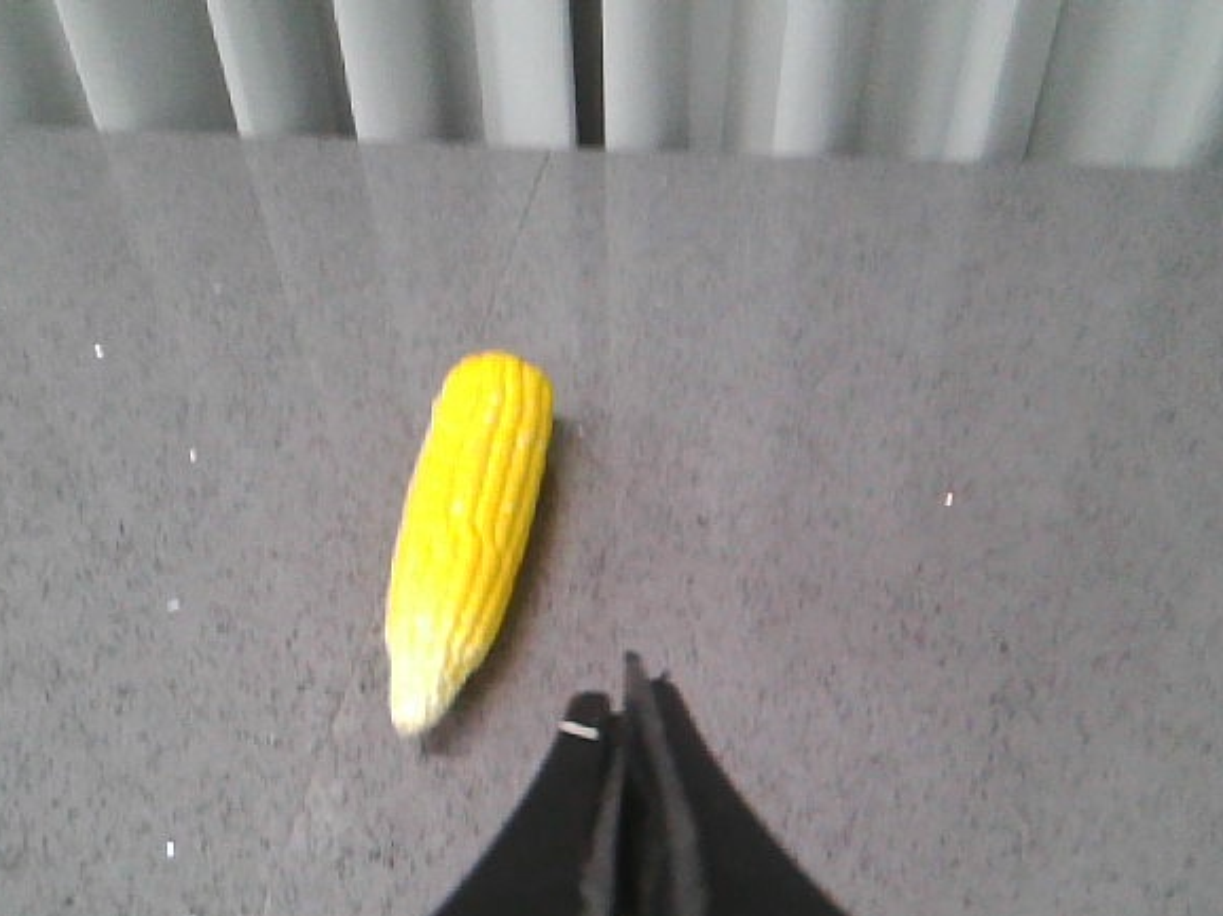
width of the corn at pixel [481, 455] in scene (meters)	0.044
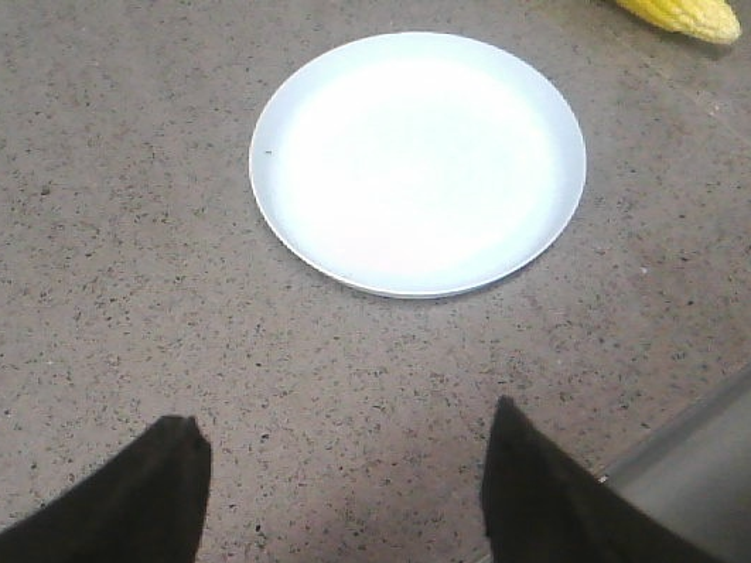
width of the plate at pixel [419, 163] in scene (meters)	0.182
